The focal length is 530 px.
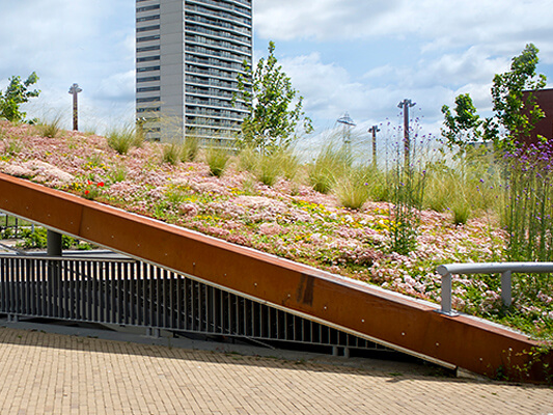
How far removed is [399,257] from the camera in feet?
20.2

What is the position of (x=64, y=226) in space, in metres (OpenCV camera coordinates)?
(-2.86, 0.26, 7.05)

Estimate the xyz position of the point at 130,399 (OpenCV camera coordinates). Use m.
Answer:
(-1.21, 1.59, 4.31)

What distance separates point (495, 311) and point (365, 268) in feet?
4.70

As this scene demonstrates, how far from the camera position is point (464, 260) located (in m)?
6.30

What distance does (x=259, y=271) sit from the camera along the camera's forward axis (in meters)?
5.81

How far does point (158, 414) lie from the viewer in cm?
399

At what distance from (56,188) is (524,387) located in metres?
6.43

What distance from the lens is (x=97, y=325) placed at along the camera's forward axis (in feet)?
25.9

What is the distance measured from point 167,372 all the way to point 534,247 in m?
4.13

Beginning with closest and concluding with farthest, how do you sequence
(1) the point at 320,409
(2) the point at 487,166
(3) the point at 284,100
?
(1) the point at 320,409
(2) the point at 487,166
(3) the point at 284,100

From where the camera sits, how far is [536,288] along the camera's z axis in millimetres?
5571

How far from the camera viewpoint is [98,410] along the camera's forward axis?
4054mm

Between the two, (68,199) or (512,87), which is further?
(512,87)

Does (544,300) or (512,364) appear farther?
(544,300)

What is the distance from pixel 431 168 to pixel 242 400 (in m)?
6.55

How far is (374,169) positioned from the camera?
10085mm

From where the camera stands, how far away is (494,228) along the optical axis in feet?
26.1

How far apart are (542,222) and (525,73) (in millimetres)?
17272

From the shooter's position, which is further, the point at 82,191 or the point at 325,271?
the point at 82,191

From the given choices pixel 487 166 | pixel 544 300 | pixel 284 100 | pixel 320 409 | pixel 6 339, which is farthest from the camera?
pixel 284 100

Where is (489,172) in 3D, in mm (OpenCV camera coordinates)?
(4063, -665, 10175)

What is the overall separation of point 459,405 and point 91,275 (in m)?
5.47
